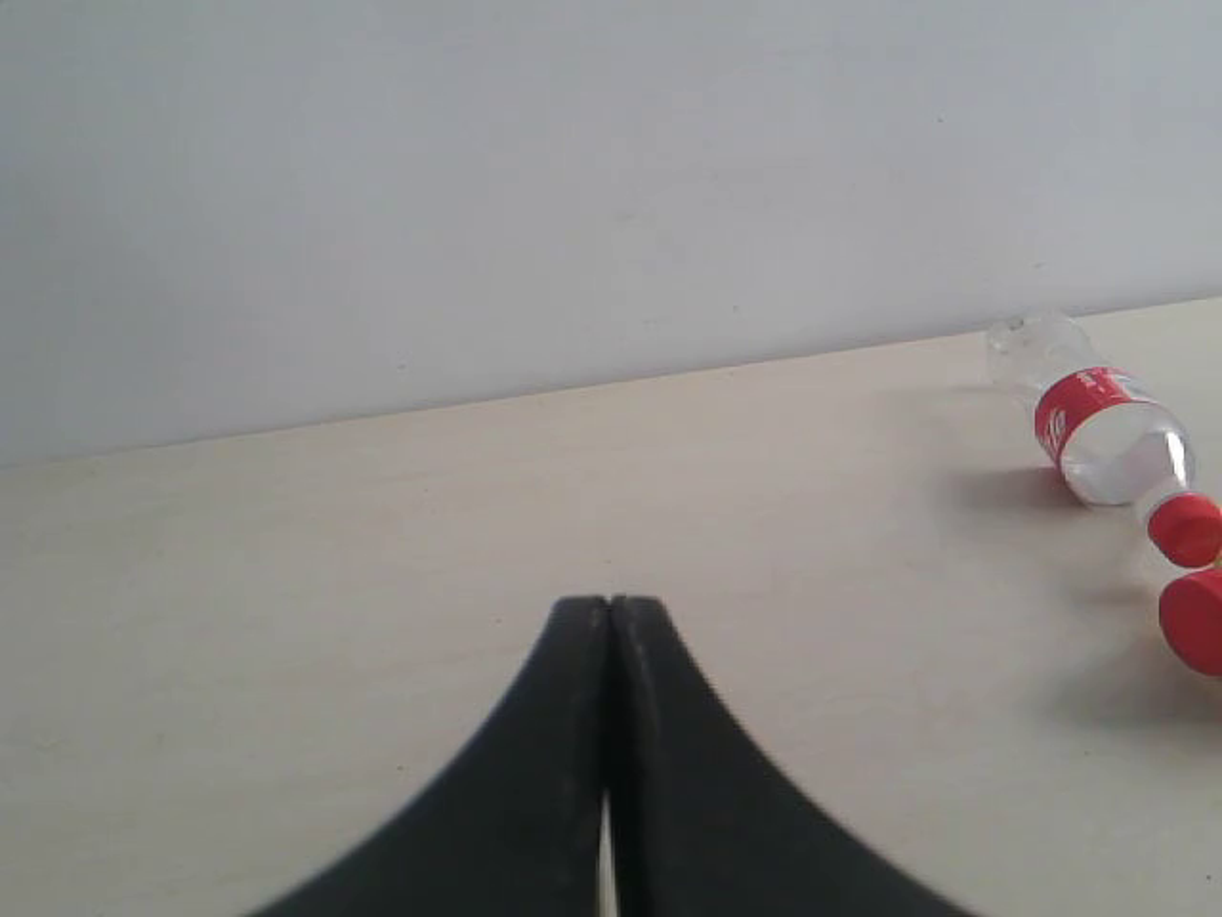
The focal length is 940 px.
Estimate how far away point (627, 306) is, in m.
0.694
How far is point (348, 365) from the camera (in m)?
0.678
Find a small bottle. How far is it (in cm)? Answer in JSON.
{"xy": [1106, 432], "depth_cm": 48.3}
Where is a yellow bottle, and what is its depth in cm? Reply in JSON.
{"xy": [1198, 616], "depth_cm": 37.6}
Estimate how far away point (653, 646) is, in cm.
10.1
